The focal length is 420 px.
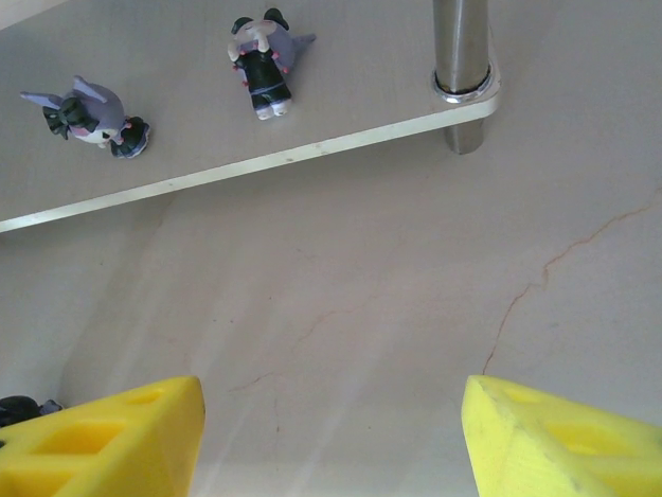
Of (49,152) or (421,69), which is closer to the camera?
(421,69)

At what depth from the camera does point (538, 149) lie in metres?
0.259

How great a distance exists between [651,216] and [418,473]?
0.635ft

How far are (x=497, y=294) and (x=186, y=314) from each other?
218 mm

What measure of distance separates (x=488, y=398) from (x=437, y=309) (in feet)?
0.584

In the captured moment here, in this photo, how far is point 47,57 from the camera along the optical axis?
13.54 inches

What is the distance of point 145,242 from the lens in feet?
1.125

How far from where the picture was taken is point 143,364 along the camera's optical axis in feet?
1.027

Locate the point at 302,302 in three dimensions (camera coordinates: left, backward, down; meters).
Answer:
(0.020, -0.284, 0.037)

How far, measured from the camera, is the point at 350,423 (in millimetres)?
254

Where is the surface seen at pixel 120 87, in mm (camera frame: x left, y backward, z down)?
(156, -303, -119)

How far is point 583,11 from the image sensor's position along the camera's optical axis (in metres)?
0.273

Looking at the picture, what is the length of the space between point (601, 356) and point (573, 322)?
0.021m

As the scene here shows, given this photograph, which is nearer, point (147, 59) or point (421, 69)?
point (421, 69)

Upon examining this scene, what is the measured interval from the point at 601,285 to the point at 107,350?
34.7 cm

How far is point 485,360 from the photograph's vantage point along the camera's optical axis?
0.783 ft

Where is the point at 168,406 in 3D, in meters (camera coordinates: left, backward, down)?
(0.030, -0.077, 0.029)

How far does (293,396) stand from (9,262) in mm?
320

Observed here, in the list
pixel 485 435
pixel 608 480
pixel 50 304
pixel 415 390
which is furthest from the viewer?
pixel 50 304

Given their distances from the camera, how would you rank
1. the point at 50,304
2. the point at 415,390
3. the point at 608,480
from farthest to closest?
the point at 50,304 → the point at 415,390 → the point at 608,480

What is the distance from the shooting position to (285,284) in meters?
0.292

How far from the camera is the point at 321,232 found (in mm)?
293

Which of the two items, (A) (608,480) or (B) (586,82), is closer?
(A) (608,480)
